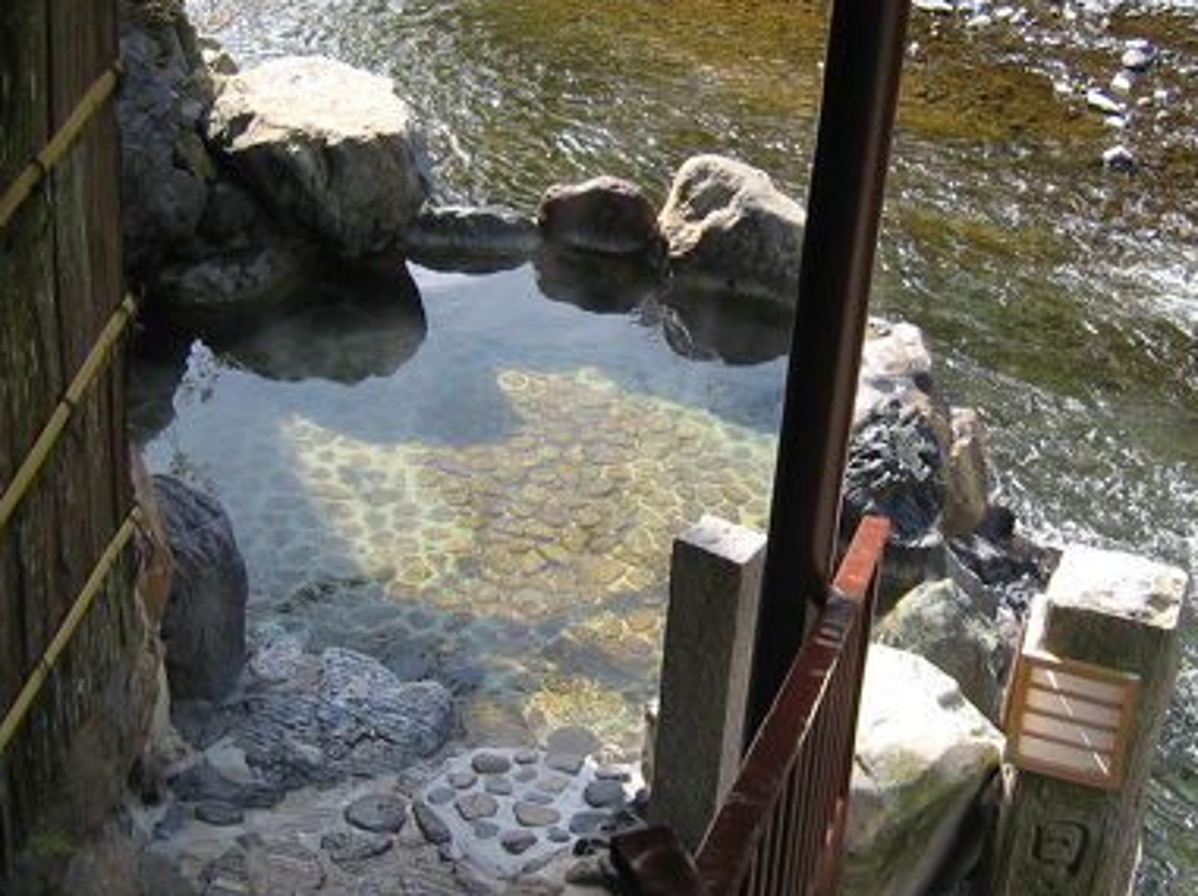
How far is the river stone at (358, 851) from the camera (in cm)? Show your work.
Endpoints: (324, 850), (393, 846)
Physical size ≈ 20.2 cm
Size in the image = √((393 − 324)² + (850 − 846)²) = 69 px
Focal length ≈ 1820 px
Distance = focal length × physical size / size in the image = 1820 × 20.2 / 69 = 532.8 cm
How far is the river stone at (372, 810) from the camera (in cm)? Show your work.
Endpoints: (343, 811), (410, 814)
Physical size ≈ 20.5 cm
Size in the image = √((410 − 343)² + (814 − 811)²) = 67 px
Distance = focal length × physical size / size in the image = 1820 × 20.5 / 67 = 556.9 cm
